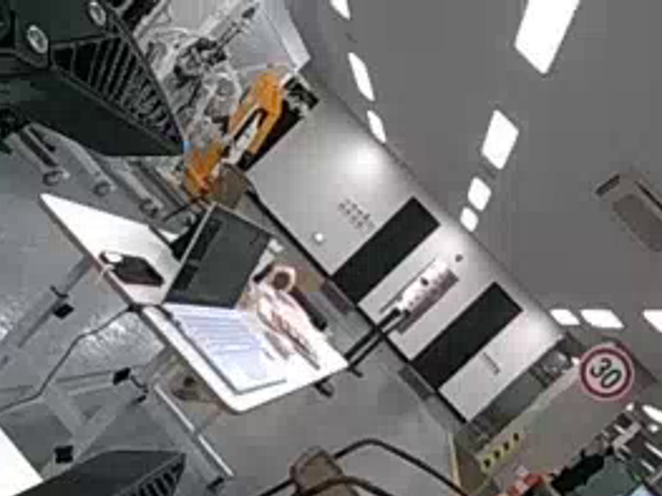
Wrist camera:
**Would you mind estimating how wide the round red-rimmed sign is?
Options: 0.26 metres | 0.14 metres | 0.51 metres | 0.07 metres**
0.51 metres

